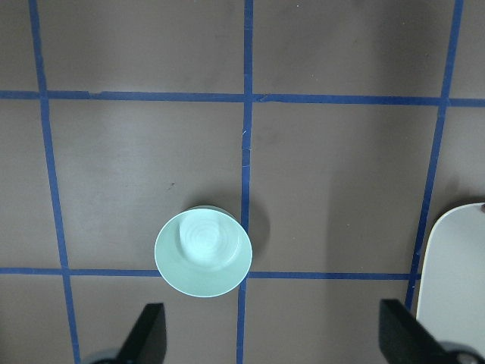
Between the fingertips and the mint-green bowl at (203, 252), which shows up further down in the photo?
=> the fingertips
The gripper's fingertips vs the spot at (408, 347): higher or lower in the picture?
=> higher
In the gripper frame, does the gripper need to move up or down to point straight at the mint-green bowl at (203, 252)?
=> down
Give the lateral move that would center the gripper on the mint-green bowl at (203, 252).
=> 0.067 m left
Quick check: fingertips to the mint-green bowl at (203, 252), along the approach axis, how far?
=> 0.305 m
